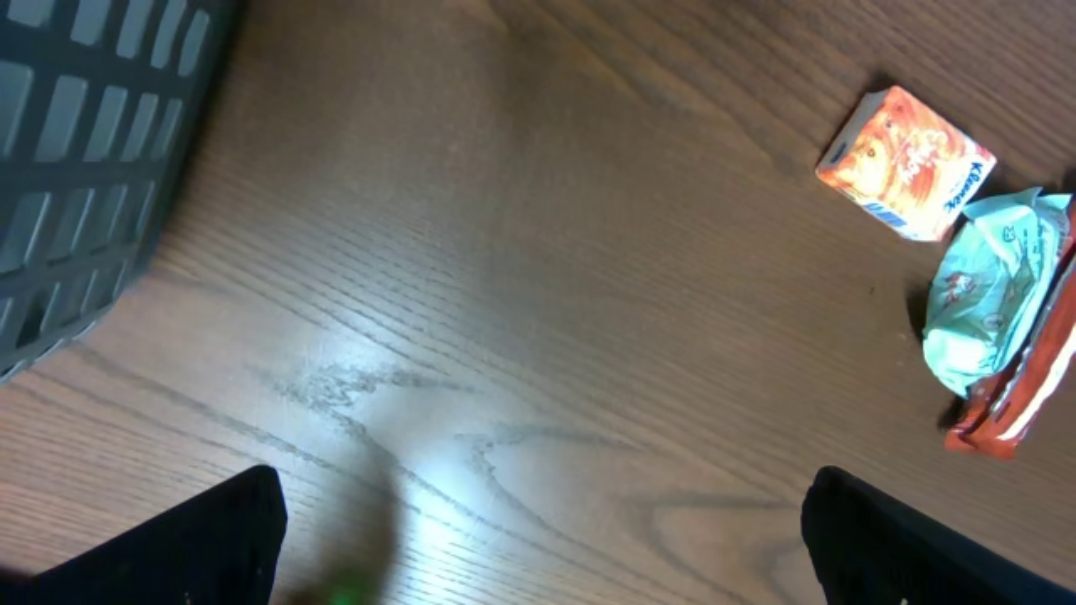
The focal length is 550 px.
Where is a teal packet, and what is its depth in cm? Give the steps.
Pixel: (999, 263)
Edge pixels: (947, 386), (1032, 188)
Apparent span = √((1032 - 947)² + (386 - 188)²) = 215 px
Real span ≈ 12.2 cm
Depth = focal length · real span / apparent span = 550 · 12.2 / 215 = 31.2 cm
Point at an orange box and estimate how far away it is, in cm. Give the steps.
Pixel: (905, 165)
Edge pixels: (845, 123), (963, 204)
Apparent span = √((963 - 845)² + (204 - 123)²) = 143 px
Real span ≈ 7.5 cm
Depth = focal length · real span / apparent span = 550 · 7.5 / 143 = 28.8 cm
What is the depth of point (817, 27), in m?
0.292
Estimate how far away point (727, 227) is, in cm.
31.1
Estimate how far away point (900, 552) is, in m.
0.071
